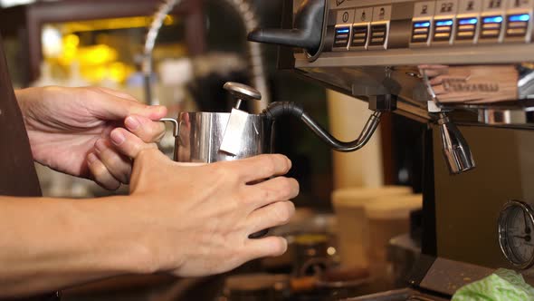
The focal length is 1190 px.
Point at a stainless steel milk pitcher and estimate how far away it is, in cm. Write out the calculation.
Location: (222, 131)
Edges: (175, 143), (271, 121)
Size in pixels = √((271 − 175)² + (143 − 121)²) = 98 px
Physical size ≈ 9.0 cm
Depth = focal length × physical size / size in pixels = 1190 × 9.0 / 98 = 109.3 cm
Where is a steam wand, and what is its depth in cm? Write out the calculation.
Location: (319, 130)
Edges: (265, 109), (370, 138)
Size in pixels = √((370 − 265)² + (138 − 109)²) = 109 px
Physical size ≈ 10.6 cm
Depth = focal length × physical size / size in pixels = 1190 × 10.6 / 109 = 115.7 cm
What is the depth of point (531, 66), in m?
0.954
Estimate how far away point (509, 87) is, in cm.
97.5
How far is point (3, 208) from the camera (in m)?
0.975
